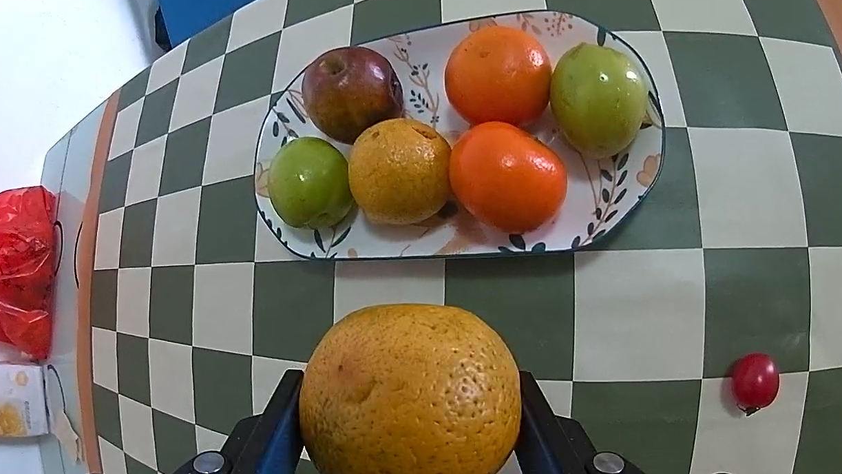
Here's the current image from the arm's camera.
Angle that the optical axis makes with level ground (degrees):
67°
